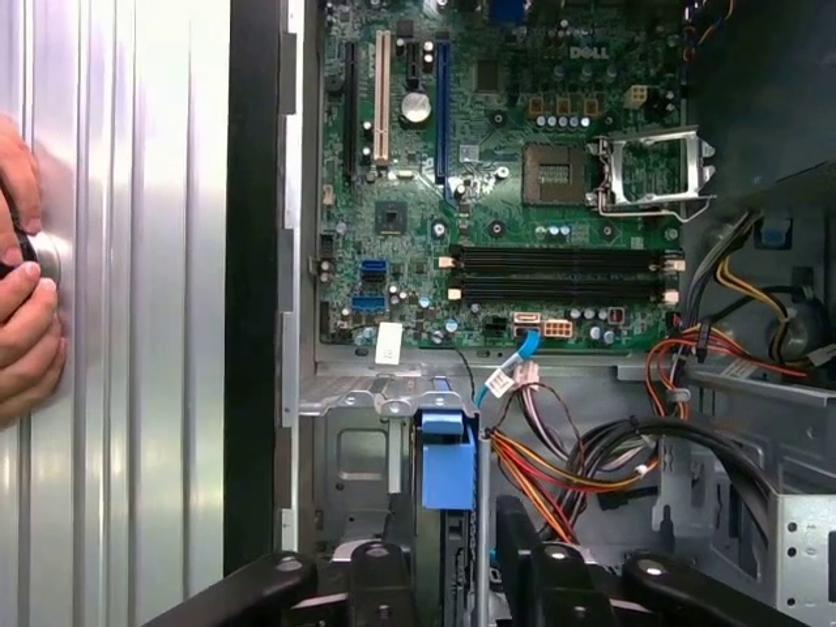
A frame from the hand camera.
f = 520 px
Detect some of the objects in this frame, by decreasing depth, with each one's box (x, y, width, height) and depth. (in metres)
1. green motherboard: [317, 0, 366, 351], 0.348 m
2. metal CPU socket bracket: [587, 127, 128, 95], 0.344 m
3. silver coin cell battery: [401, 91, 31, 33], 0.342 m
4. open metal computer case: [239, 1, 597, 623], 0.280 m
5. blue plastic latch: [422, 428, 53, 83], 0.209 m
6. blue plastic latch: [422, 411, 42, 25], 0.203 m

